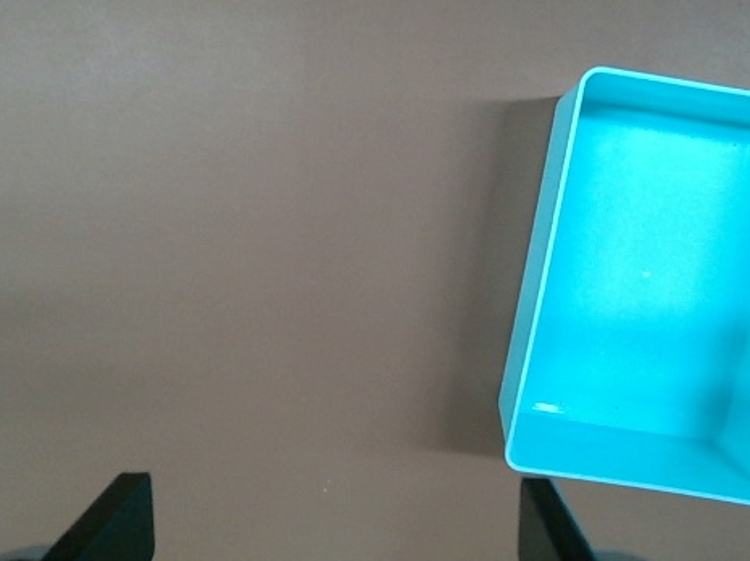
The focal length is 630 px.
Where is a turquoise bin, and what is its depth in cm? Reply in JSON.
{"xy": [707, 211], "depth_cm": 56.4}
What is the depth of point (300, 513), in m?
0.62
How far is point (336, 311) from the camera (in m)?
0.59
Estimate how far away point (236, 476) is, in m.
0.62
